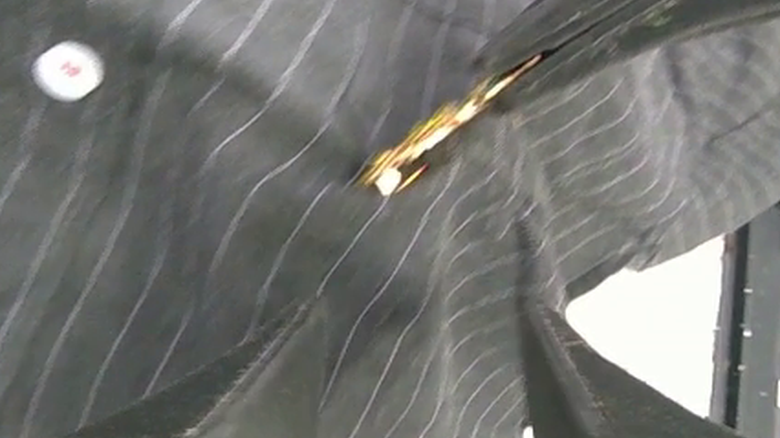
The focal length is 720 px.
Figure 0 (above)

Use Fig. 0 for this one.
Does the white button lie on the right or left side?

left

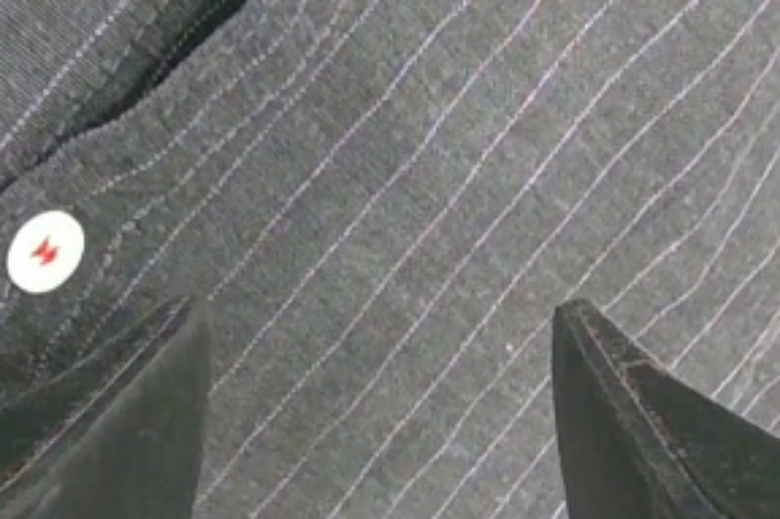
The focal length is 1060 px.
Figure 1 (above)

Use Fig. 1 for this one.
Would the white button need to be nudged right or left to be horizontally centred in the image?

right

